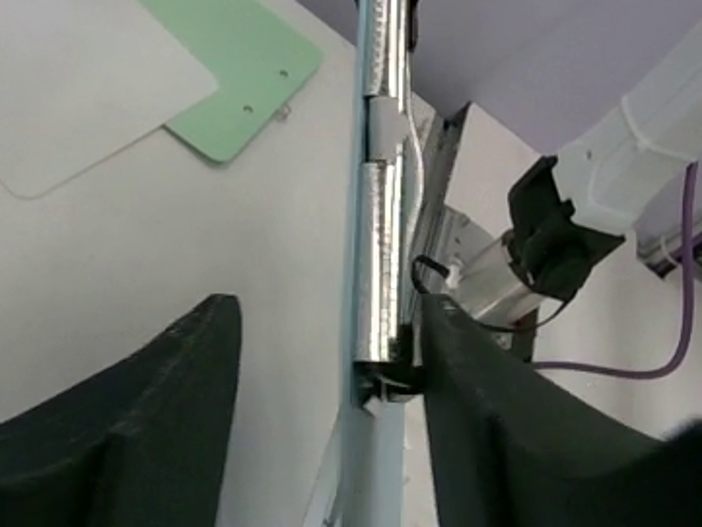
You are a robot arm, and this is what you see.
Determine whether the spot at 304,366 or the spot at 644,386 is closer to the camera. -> Checking the spot at 304,366 against the spot at 644,386, the one with less depth is the spot at 304,366.
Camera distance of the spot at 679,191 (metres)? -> The camera sees the spot at 679,191 at a depth of 0.882 meters.
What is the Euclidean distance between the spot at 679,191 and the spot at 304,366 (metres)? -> Going straight from the spot at 679,191 to the spot at 304,366 covers 0.559 meters.
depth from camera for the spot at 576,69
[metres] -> Looking through the camera, the spot at 576,69 is about 0.817 meters away.
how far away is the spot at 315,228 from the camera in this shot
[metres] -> The spot at 315,228 sits 0.627 meters from the camera.
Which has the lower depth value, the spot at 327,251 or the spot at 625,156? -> Out of the spot at 327,251 and the spot at 625,156, closest to the camera is the spot at 625,156.
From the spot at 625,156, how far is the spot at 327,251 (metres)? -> The vector from the spot at 625,156 to the spot at 327,251 has a length of 0.243 meters.
